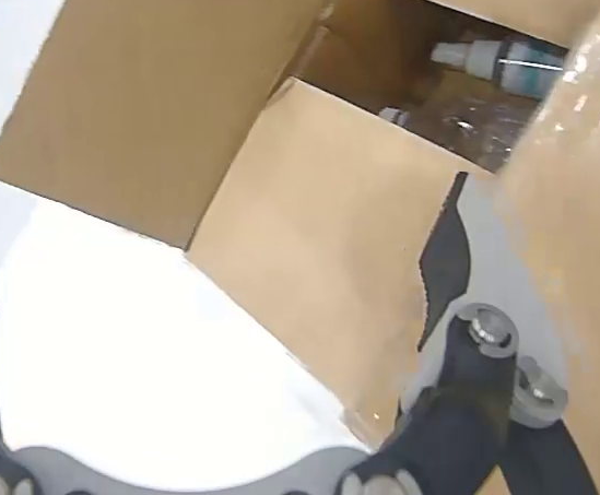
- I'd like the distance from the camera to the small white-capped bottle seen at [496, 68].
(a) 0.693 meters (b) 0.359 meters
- (b) 0.359 meters
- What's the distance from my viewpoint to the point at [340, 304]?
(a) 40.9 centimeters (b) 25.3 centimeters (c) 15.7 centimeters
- (b) 25.3 centimeters
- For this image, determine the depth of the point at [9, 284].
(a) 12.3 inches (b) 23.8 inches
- (b) 23.8 inches
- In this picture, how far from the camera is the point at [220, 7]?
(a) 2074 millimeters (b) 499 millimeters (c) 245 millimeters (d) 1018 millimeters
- (c) 245 millimeters
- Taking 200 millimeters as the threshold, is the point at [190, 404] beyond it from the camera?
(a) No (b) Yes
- (b) Yes
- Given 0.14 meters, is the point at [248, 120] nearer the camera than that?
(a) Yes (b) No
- (b) No
